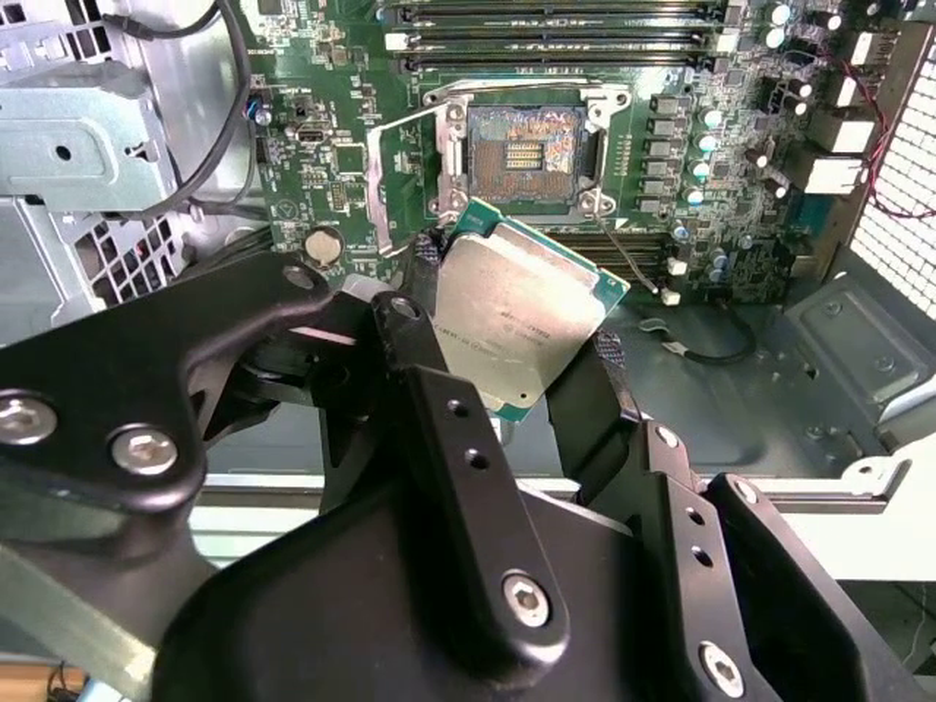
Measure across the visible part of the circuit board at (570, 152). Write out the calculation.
Real size ≈ 28.9 cm
Opposite edges: (259, 152), (840, 152)
Apparent size = 840 - 259 = 581 px
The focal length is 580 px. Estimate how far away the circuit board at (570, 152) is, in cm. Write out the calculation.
Depth = focal length * real size / apparent size = 580 * 28.9 / 581 = 28.9 cm
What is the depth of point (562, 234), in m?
0.328
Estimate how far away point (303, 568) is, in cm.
6.2
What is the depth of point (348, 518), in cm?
7.1
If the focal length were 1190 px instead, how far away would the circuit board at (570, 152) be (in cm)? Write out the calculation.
Depth = focal length * real size / apparent size = 1190 * 28.9 / 581 = 59.2 cm
